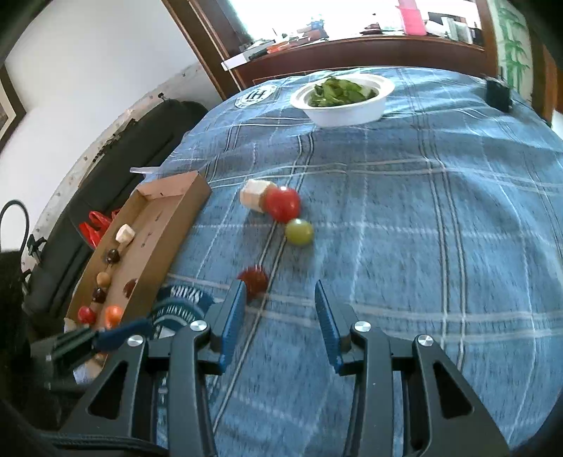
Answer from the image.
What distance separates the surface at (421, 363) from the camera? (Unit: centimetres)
Estimated at 5.2 cm.
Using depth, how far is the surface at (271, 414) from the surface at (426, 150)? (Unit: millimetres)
About 281 mm apart.
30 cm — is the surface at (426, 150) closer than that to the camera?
Yes
